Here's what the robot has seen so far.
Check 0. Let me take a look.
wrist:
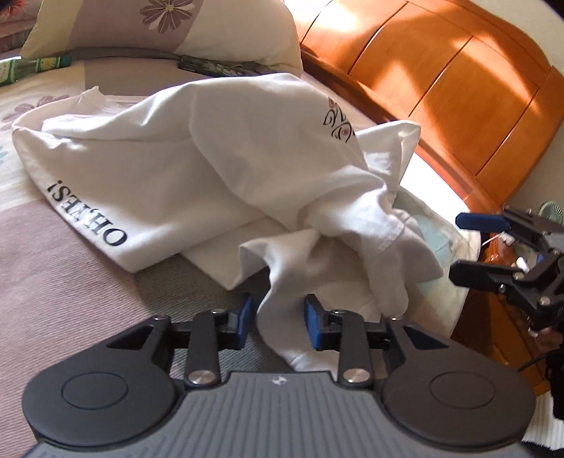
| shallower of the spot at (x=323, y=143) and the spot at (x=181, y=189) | the spot at (x=181, y=189) |
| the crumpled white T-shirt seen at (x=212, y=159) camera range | 15.3 centimeters |
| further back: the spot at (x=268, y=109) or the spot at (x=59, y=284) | the spot at (x=268, y=109) |
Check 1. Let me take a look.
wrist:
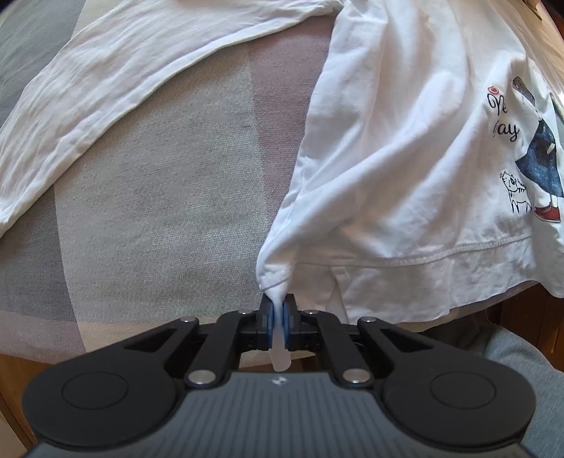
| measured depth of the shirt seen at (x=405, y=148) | 15.5 centimeters |
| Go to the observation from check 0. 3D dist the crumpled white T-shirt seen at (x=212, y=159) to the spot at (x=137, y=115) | 6.0 centimeters |
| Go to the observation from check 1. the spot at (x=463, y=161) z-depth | 16.8 centimeters |
